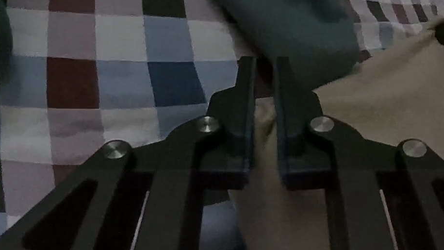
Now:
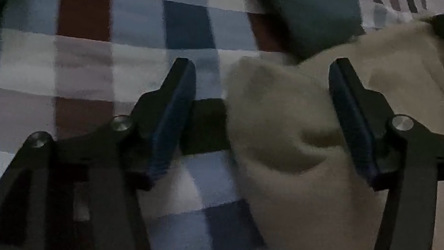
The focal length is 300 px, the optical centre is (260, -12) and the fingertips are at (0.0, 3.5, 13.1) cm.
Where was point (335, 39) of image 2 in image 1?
[334, 71]
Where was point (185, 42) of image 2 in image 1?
[174, 100]
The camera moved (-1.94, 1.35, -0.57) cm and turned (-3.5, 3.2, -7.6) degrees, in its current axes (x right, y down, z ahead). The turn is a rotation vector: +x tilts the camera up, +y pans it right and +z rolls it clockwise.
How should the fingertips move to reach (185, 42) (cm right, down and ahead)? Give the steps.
Same point in image 1: (174, 100)
Lens distortion: too large to triangulate
Depth ≈ 13.6 cm
Right of the camera = (x - centre x) × depth / focal length = (185 - 260) × 13.6 / 300 = -3.4 cm
Down from the camera = (y - centre y) × depth / focal length = (42 - (-12)) × 13.6 / 300 = 2.4 cm
From the fingertips = (right, down, depth) - fingertips = (-3.4, 2.4, 13.6) - (0.0, 3.5, 13.1) = (-3.4, -1.1, 0.5) cm
Is that point where the fingertips would close? maybe
